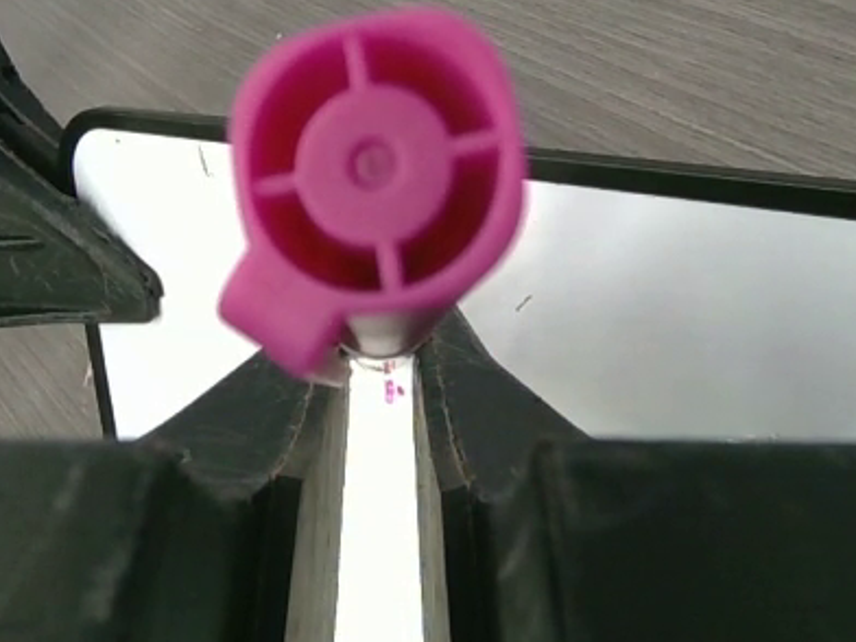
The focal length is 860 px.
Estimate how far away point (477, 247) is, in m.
0.07
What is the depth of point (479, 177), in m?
0.07
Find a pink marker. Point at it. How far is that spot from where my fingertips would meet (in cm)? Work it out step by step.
Where the fingertips would meet: at (380, 305), depth ≈ 14.9 cm
Pink marker: at (381, 164), depth ≈ 6.4 cm
Ahead = object depth - fingertip depth = 6.4 - 14.9 = -8.5 cm
Right of the fingertips ≈ 0.2 cm
Down from the fingertips ≈ -2.1 cm
Total distance = √(ahead² + right² + down²) = √((-8.5)² + 0.2² + (-2.1)²) = 8.8 cm
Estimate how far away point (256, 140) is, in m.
0.07
